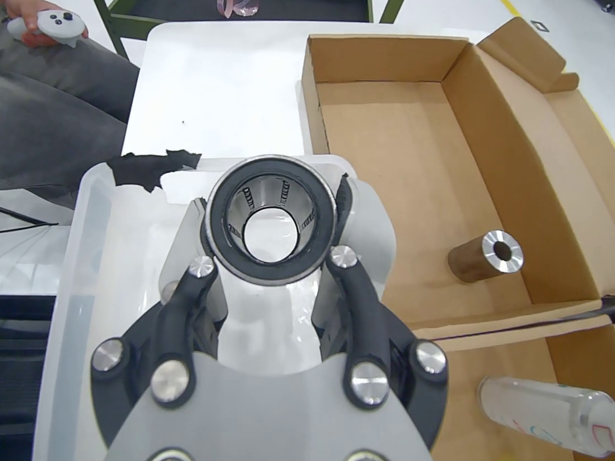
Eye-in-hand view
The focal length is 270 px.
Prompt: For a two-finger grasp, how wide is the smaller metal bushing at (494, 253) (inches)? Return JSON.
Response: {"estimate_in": 1.5}

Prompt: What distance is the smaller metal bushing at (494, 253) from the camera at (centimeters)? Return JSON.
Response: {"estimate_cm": 22.1}

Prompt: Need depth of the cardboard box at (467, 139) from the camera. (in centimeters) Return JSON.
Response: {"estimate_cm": 33.3}

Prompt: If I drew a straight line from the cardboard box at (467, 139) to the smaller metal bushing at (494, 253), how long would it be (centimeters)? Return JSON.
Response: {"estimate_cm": 17.5}

